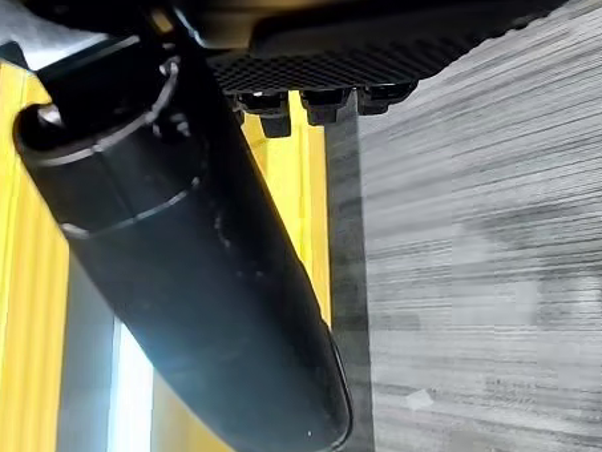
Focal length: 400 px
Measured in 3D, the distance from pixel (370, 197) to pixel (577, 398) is 49.0 centimeters.
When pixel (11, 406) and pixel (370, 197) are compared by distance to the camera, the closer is pixel (11, 406).
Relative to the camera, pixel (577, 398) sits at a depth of 58.9 centimeters.
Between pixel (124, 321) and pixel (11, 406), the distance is 34.6 centimeters.
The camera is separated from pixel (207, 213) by 6.0 centimeters.
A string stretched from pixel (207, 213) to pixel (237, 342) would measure 2.6 centimeters.
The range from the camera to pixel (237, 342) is 7.2 centimeters.
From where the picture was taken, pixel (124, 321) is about 7.0 centimeters away.
